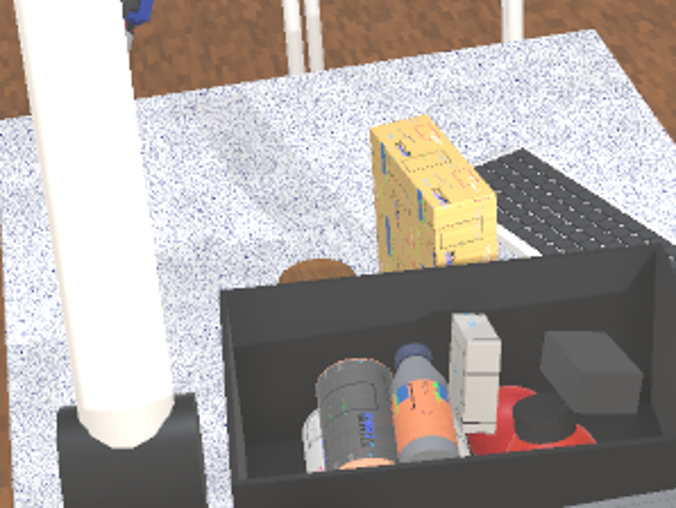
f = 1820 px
how far away is the cap at 543,418 from the camera in this shot
Report lengths in cm. Tell me briefly. Answer: Close to 147 centimetres.
Estimate depth: the box at 590,373. Report lengths in cm. Tell me briefly. Answer: Maybe 145 centimetres.
What's the depth to the bottle at 420,409? Report lengths in cm. Tell me briefly. Answer: About 144 centimetres.
Report the depth value at point 507,261. Report lengths in cm. Tell me briefly. Answer: I'd estimate 157 centimetres.
how much deeper in the frame is point 543,69 than point 296,341
Report lengths in cm. Tell me briefly. Answer: Depth difference is 62 centimetres.
how far apart the box at 590,373 and point 543,69
Report lengths in cm. Tell me briefly. Answer: It comes to 83 centimetres.
I'd like the distance from the camera to point 550,434. Report lengths in cm. Tell me briefly. Answer: 147 centimetres.
